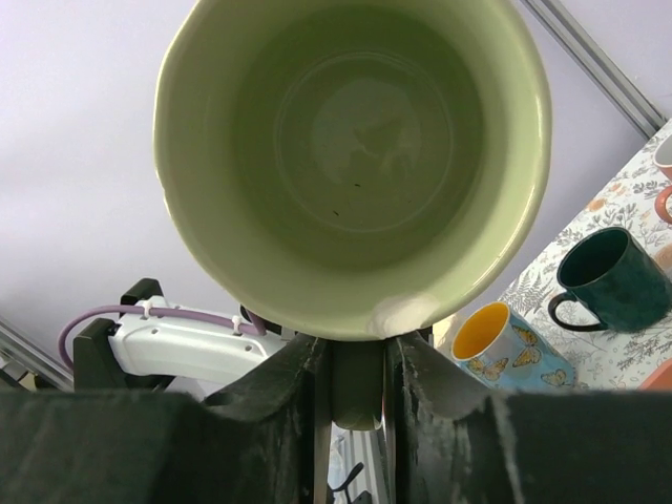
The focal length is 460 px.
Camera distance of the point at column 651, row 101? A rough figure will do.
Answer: around 73 cm
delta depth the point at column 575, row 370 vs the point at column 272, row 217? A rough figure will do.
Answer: around 35 cm
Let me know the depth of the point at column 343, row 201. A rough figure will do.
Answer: around 16 cm
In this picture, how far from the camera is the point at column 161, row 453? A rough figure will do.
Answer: around 3 cm
